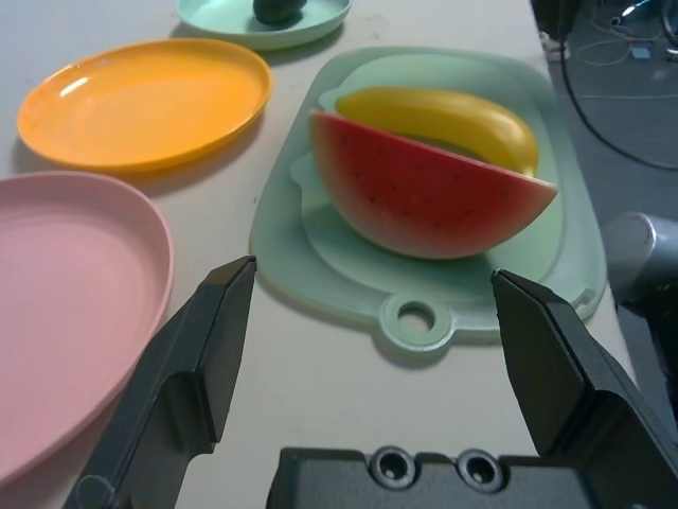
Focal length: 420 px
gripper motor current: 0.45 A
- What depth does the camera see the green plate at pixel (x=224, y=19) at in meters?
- About 0.469m.
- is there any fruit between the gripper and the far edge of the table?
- Yes, there's fruit on the table ahead of the gripper.
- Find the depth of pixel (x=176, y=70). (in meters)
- I'd say 0.392m.
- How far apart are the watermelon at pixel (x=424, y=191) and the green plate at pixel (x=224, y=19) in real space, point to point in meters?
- That's roughly 0.391m.
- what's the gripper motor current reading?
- 0.45 A
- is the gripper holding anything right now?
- No, the jaws are open and empty.
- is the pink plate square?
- no, it's rounded
